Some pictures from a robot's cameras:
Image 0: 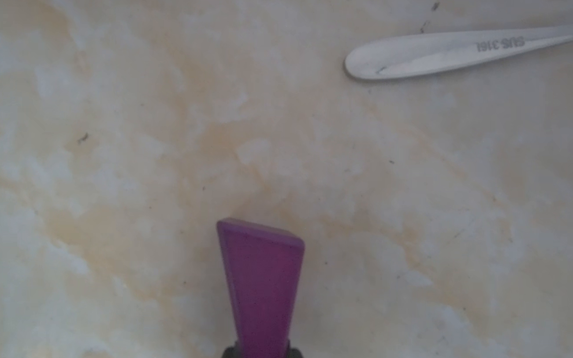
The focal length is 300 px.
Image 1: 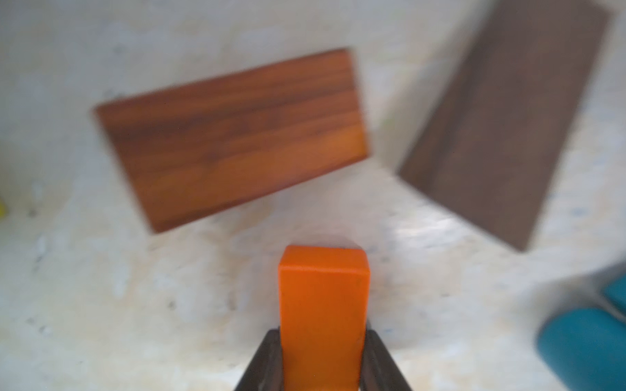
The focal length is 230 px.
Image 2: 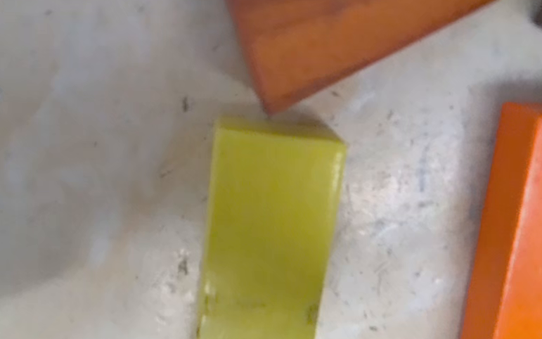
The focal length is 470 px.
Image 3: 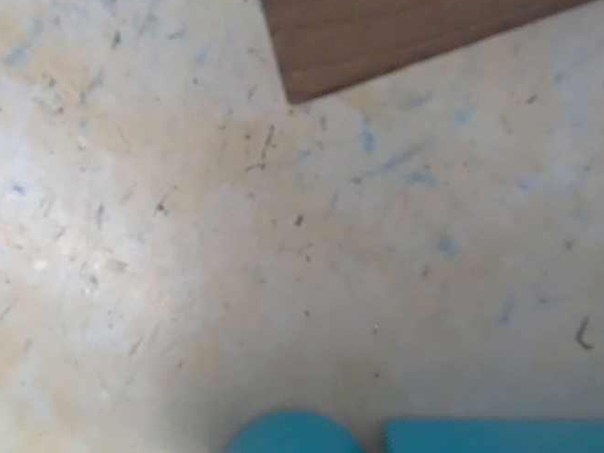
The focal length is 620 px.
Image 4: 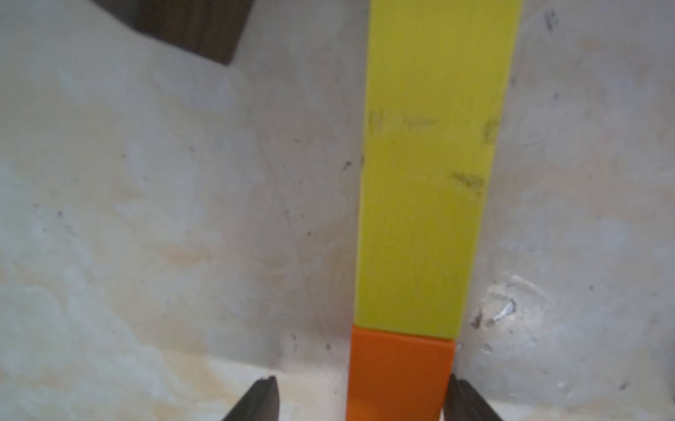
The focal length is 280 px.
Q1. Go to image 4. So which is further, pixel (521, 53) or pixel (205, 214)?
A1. pixel (205, 214)

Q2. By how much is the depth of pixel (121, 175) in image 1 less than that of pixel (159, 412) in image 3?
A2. 39 mm

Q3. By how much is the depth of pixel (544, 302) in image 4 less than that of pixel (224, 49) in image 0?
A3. 36 mm

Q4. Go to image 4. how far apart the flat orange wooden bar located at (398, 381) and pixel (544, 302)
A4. approx. 47 mm

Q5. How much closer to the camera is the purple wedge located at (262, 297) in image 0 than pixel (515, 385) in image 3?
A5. 27 mm

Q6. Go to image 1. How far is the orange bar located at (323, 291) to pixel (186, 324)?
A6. approx. 63 mm

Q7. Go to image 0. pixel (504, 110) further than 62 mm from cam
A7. yep

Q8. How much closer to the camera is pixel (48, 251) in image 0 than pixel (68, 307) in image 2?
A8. 22 mm

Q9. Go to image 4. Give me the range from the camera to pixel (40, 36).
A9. approx. 84 mm

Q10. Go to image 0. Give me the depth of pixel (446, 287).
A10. approx. 122 mm

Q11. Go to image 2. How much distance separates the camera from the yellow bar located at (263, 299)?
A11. approx. 104 mm

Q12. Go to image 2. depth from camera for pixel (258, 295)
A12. approx. 103 mm

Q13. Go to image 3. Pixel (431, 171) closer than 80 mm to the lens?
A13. nope

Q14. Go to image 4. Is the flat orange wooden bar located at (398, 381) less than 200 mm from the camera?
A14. yep

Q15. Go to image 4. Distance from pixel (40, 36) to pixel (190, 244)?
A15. approx. 64 mm

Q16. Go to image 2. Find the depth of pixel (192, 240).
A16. approx. 118 mm

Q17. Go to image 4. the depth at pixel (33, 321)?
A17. approx. 115 mm

